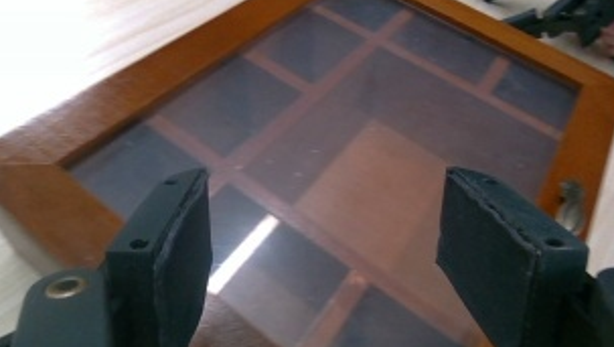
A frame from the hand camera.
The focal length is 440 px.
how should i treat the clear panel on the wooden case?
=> gently, don't press hard on it
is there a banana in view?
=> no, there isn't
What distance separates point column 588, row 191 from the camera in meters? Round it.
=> 0.20 m or so.
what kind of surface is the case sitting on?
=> it's on a pale, light-coloured surface.
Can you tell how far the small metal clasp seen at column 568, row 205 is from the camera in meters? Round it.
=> About 0.19 m.
